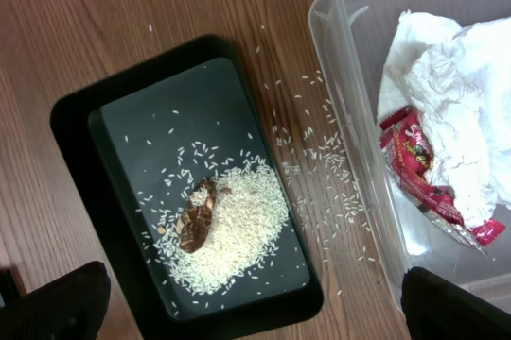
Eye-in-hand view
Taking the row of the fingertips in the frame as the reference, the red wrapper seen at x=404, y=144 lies above it.
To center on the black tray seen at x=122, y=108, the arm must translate left.
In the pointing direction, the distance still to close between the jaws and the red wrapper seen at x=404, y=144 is 18cm.
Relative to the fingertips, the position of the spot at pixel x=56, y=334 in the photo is lower.
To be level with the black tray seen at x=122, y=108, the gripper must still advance 24cm.
